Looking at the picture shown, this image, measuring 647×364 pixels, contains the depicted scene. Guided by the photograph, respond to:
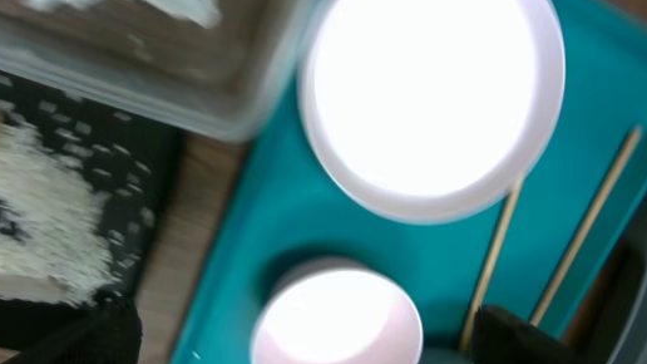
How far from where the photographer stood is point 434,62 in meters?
0.290

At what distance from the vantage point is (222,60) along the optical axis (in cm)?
26.7

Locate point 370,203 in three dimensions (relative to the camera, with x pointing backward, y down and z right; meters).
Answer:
(-0.296, 0.016, 0.033)

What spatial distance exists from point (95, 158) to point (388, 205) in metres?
0.206

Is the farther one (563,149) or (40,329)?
(563,149)

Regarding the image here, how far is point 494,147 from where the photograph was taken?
314 millimetres

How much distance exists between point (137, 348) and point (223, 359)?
249 millimetres

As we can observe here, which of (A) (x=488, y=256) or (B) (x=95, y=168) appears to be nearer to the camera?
(B) (x=95, y=168)

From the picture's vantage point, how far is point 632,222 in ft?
1.164

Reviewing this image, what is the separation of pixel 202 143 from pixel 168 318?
136 mm

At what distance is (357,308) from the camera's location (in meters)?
0.316

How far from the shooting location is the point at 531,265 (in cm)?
35.0

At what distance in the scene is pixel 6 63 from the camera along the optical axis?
16.0 centimetres

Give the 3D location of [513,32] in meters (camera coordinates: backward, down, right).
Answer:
(-0.292, -0.107, 0.135)

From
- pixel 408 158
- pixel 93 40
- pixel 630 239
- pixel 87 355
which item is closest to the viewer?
pixel 87 355

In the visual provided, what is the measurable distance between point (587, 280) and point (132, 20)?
40.6cm

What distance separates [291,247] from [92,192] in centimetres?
14.5

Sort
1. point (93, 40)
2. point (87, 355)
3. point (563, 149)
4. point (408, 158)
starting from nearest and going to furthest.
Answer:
point (87, 355) → point (93, 40) → point (408, 158) → point (563, 149)

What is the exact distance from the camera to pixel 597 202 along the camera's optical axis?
1.133 feet

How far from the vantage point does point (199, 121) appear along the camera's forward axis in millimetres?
181

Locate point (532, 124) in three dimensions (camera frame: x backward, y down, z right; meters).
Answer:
(-0.307, -0.043, 0.155)

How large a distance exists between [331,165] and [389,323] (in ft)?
0.438

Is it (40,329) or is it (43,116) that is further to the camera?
(40,329)
